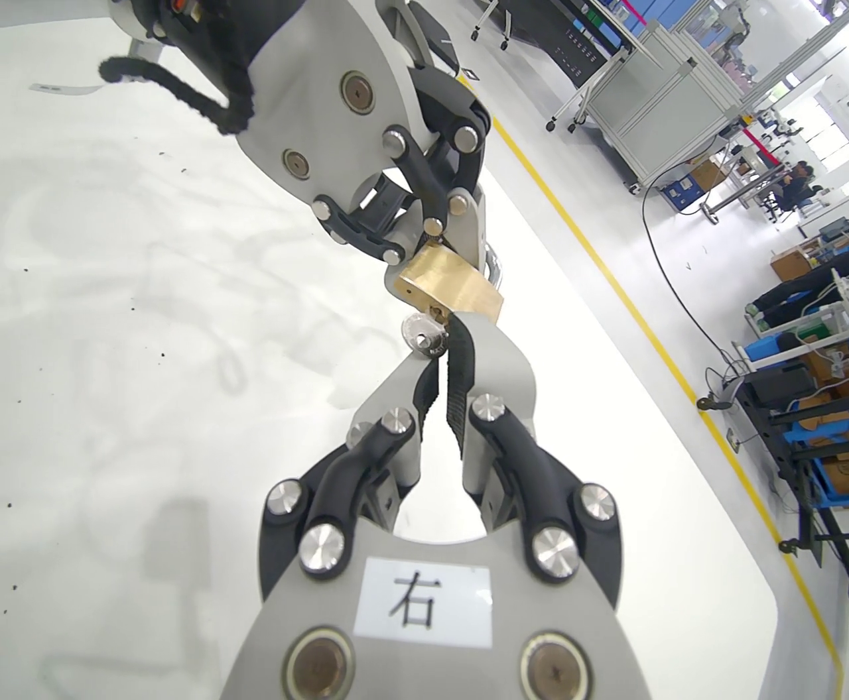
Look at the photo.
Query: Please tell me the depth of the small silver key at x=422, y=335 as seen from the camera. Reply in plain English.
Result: That's 11.3 centimeters.
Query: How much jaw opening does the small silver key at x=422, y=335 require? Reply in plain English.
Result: I'd estimate 1.8 centimeters.
